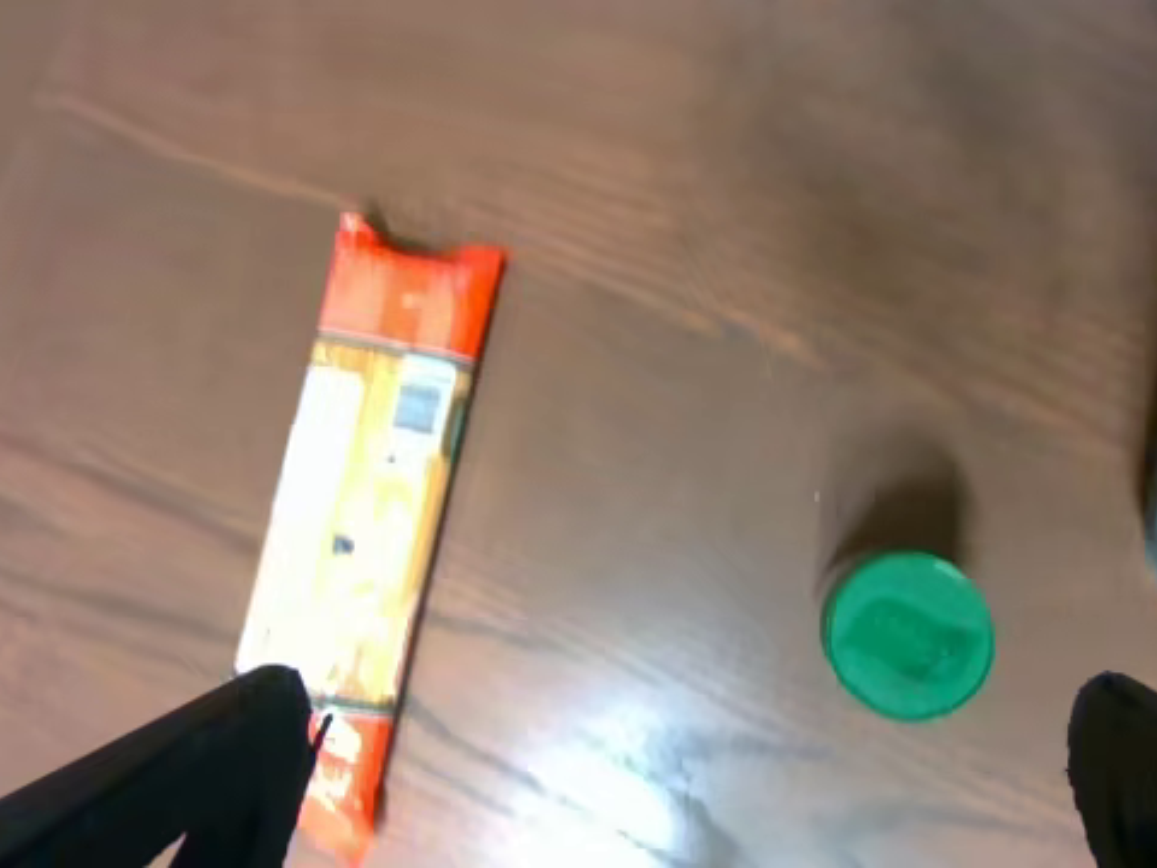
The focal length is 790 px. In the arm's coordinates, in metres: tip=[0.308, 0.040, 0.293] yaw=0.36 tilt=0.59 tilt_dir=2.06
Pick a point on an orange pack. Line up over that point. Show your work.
Orange pack: at (406, 300)
Going straight down, the gripper lands at: (738, 579)
Offset right in the picture ≈ -0.172 m
Offset up in the picture ≈ 0.143 m
Picture right, in the arm's axes = (cos(yaw), sin(yaw)) = (cos(0.36), sin(0.36)) = (0.936, 0.352)
Picture up, in the arm's axes = (-sin(yaw), cos(yaw)) = (-0.352, 0.936)
Move = offset right × picture right + offset up × picture up = -0.172 × (0.936, 0.352) + 0.143 × (-0.352, 0.936) = (-0.211, 0.073) m
New position = tip + move = (0.308, 0.040) + (-0.211, 0.073) = (0.097, 0.113) m
Length of the move = √((-0.211)² + 0.073²) = 0.223 m
Lined up to begin with (within 0.02 m)? 0.223 ≥ 0.02, so no
